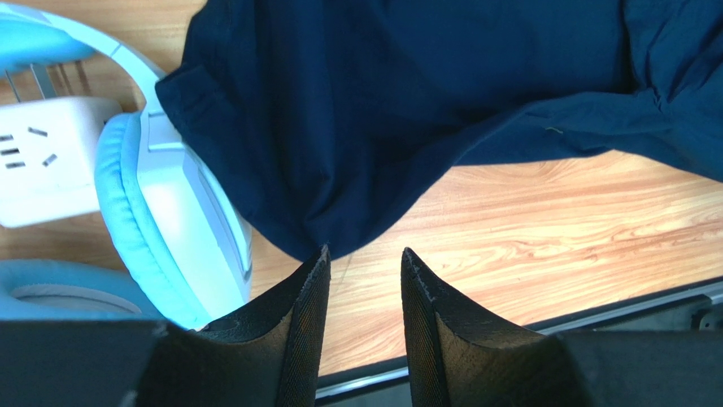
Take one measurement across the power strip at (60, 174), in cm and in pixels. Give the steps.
True size ≈ 5.9 cm
Endpoints: (60, 98), (60, 218)
Size in the image = 218 − 98 = 120 px
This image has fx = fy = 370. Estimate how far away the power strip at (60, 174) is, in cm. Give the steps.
Depth = focal length × true size / size in the image = 370 × 5.9 / 120 = 18.2 cm
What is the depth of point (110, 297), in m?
0.227
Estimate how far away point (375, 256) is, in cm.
29.8
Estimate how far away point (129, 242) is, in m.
0.161
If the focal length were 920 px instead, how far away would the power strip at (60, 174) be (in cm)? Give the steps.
Depth = focal length × true size / size in the image = 920 × 5.9 / 120 = 45.2 cm
